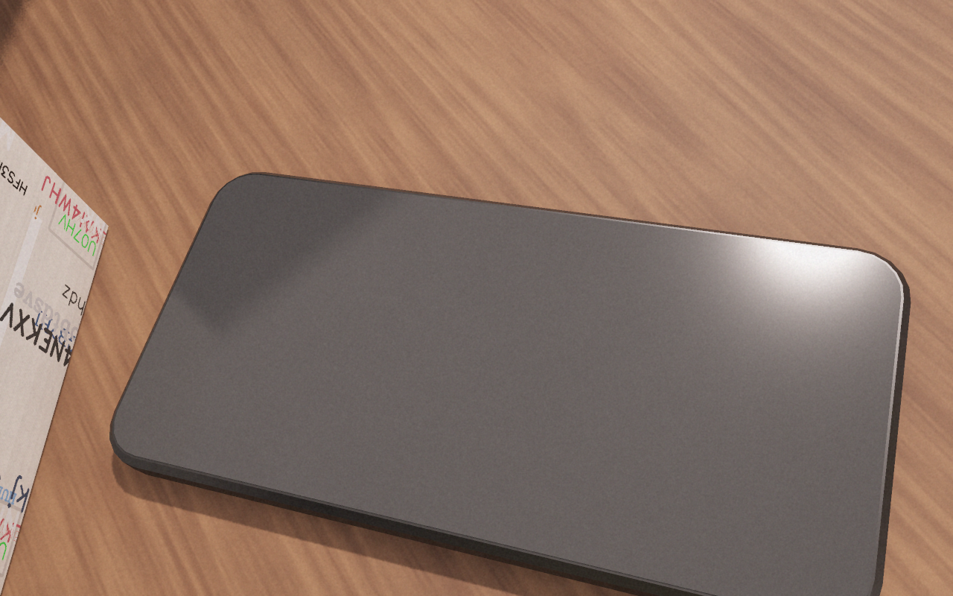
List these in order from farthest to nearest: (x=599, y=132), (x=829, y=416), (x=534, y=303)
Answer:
(x=599, y=132) > (x=534, y=303) > (x=829, y=416)

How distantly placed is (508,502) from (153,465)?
0.247 feet

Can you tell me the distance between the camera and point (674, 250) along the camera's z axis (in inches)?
7.78

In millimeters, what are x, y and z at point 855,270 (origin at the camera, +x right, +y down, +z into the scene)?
(73, -5, 188)

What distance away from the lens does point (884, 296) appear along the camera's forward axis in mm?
184

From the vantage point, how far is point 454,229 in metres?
0.21

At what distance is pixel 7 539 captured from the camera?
0.20 m

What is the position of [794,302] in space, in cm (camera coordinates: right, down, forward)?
(6.2, 0.1, 18.7)

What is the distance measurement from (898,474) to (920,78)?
9.2 cm

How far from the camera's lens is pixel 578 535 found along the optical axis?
174 mm

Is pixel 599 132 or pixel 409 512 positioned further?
pixel 599 132

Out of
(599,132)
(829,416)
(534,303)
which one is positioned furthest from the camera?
(599,132)

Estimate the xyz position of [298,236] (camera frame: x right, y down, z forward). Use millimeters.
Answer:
(-40, -14, 219)

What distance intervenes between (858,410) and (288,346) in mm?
114

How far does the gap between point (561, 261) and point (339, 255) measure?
4.9 centimetres

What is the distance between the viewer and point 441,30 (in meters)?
0.25

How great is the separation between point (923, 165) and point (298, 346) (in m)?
0.14

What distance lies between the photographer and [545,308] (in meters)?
0.20

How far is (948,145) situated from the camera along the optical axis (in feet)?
0.68

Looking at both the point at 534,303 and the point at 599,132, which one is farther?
the point at 599,132

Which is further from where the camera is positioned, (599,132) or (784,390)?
(599,132)

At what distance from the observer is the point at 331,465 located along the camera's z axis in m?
0.19
